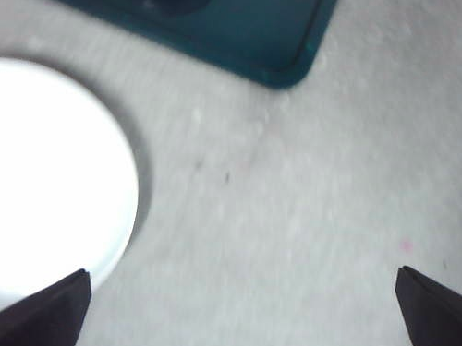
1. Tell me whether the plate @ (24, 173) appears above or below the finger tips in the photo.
above
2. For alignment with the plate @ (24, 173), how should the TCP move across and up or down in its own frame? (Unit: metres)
0.160 left / 0.034 down
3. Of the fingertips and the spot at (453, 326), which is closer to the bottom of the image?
the spot at (453, 326)
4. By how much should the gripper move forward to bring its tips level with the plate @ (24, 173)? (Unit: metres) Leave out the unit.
0.184
